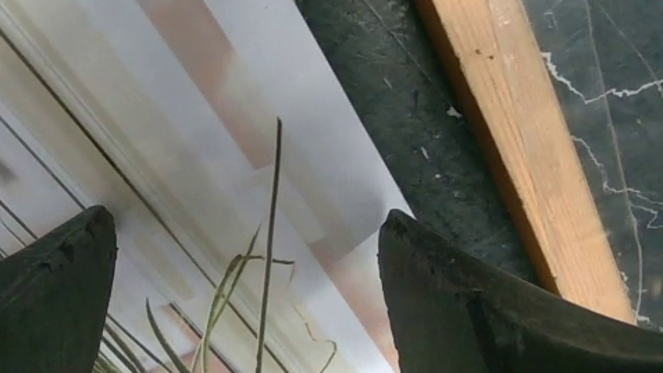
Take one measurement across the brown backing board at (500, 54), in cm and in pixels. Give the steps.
Physical span ~ 2.1 cm
Opposite edges: (451, 77), (534, 39)
Apparent span = sqrt((534 - 451)**2 + (77 - 39)**2) = 91 px
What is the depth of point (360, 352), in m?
0.18
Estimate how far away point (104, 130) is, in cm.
13.6
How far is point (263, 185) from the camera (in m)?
0.15
